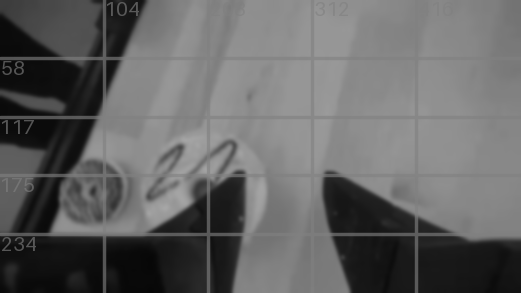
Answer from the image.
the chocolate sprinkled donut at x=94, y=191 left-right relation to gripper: left
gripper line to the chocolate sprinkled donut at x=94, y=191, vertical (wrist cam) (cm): 4.0 down
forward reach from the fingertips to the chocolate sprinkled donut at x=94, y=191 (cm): 6.7
